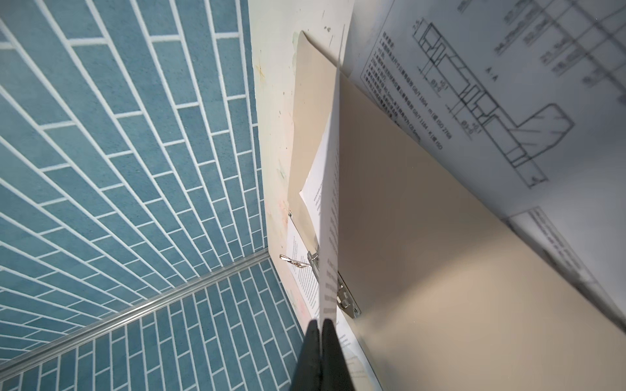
the spot at column 63, row 188 distance from viewpoint - 36.5 cm
the spot at column 184, row 134 compared to the spot at column 508, row 277, nearer - the spot at column 508, row 277
straight-line distance the spot at column 411, row 263 to the spot at column 258, row 241 - 74.2 cm
closest to lens, the spot at column 411, row 263 or the spot at column 524, row 119 - the spot at column 524, row 119
the spot at column 258, row 241 vs the spot at column 305, row 73 nearer - the spot at column 305, row 73
